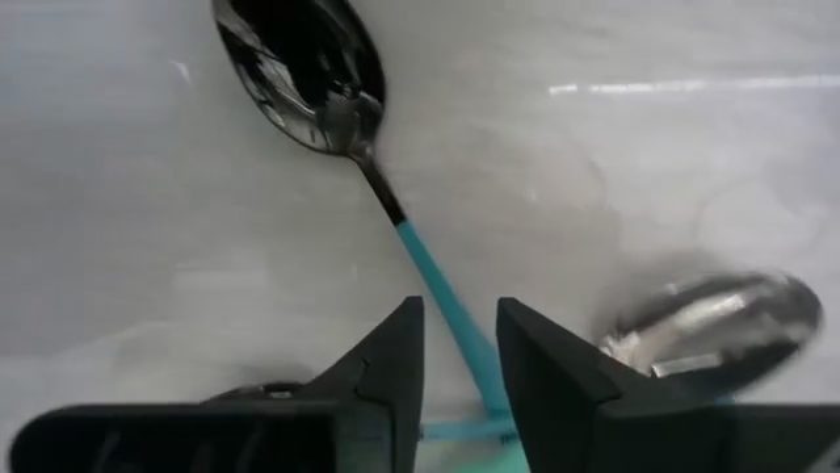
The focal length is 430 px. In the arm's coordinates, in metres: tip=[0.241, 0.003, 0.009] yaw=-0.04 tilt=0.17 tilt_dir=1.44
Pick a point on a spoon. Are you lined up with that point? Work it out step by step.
Spoon: at (433, 276)
Spot straight below the gripper: (454, 285)
Offset right in the picture ~ -0.006 m
Offset up in the picture ~ 0.004 m
Picture right, in the arm's axes = (cos(yaw), sin(yaw)) = (cos(-0.04), sin(-0.04)) = (0.999, -0.040)
Picture up, in the arm's axes = (-sin(yaw), cos(yaw)) = (0.040, 0.999)
Move = offset right * picture right + offset up * picture up = -0.006 * (0.999, -0.040) + 0.004 * (0.040, 0.999) = (-0.006, 0.004) m
New position = tip + move = (0.241, 0.003) + (-0.006, 0.004) = (0.235, 0.007) m
Length of the move = sqrt((-0.006)**2 + 0.004**2) = 0.007 m
Lined up (within 0.02 m)? 0.007 < 0.02, so yes
